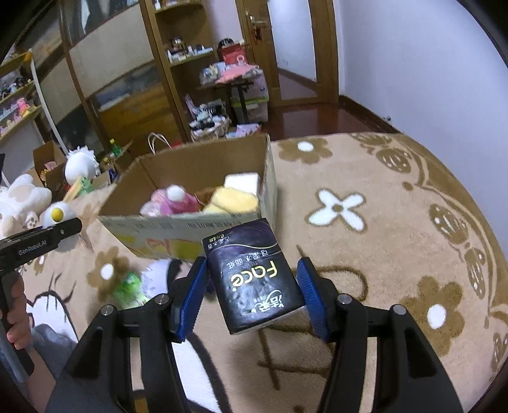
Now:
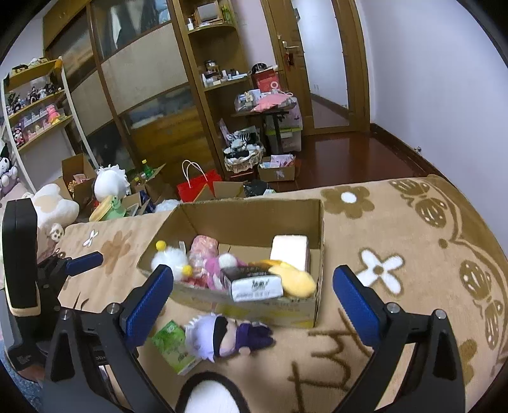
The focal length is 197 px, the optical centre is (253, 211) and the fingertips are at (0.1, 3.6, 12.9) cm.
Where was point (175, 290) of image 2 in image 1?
[130, 232]
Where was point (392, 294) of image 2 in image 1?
[354, 230]
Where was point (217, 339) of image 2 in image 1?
[171, 278]
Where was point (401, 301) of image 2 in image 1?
[365, 237]
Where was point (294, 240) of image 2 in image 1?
[245, 177]
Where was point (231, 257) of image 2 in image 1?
[179, 188]
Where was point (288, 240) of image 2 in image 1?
[239, 177]
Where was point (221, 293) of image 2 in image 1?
[168, 221]
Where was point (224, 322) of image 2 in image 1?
[178, 263]
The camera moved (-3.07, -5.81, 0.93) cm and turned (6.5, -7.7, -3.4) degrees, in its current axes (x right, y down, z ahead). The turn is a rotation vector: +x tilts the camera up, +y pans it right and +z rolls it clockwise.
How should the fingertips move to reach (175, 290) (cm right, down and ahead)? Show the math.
In image 1: (130, 232)
Lens distortion: too large to triangulate
Depth by eye ≈ 23.2 cm
Right of the camera ≈ -10.4 cm
Down from the camera ≈ 10.6 cm
Offset = (right, down, depth) − fingertips = (-10.4, 10.6, 23.2) − (0.1, 3.6, 12.9) = (-10.5, 7.0, 10.3) cm
Between the fingers? no
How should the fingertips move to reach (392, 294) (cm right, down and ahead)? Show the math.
In image 1: (354, 230)
Lens distortion: too large to triangulate
Depth by eye ≈ 21.3 cm
Right of the camera ≈ 20.2 cm
Down from the camera ≈ 12.1 cm
Offset = (right, down, depth) − fingertips = (20.2, 12.1, 21.3) − (0.1, 3.6, 12.9) = (20.1, 8.5, 8.4) cm
Between the fingers? no
